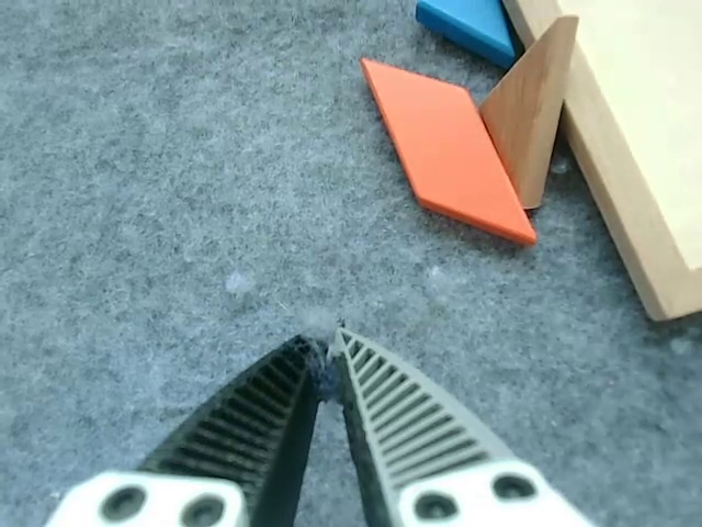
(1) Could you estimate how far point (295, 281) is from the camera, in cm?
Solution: 15.5 cm
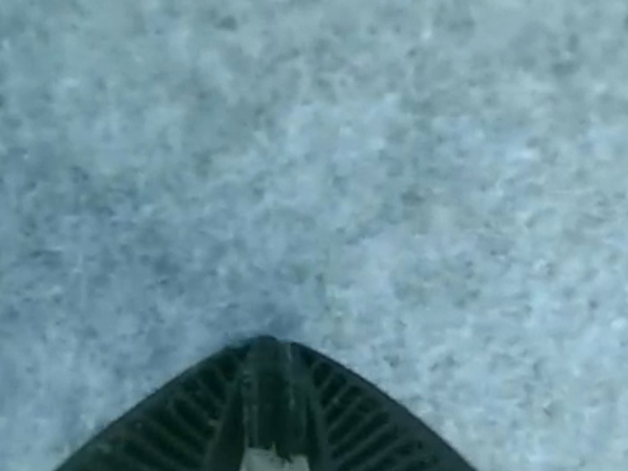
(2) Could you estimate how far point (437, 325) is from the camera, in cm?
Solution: 11.1 cm
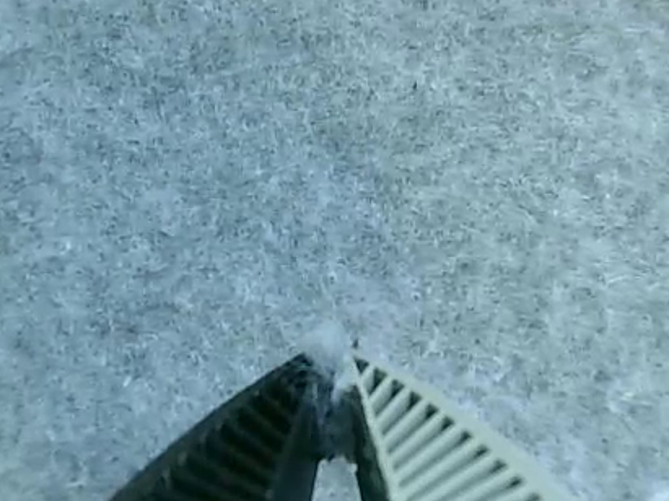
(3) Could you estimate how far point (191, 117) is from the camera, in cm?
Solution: 18.2 cm
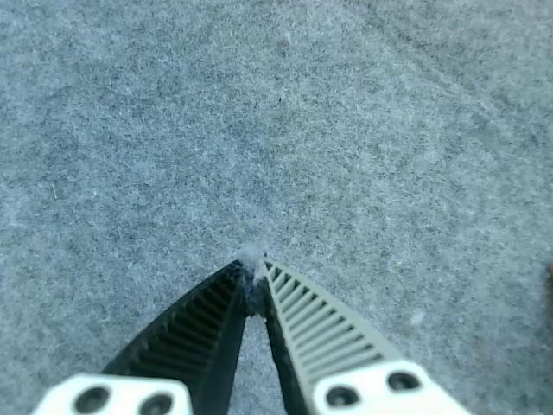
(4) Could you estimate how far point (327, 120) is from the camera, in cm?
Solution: 17.2 cm
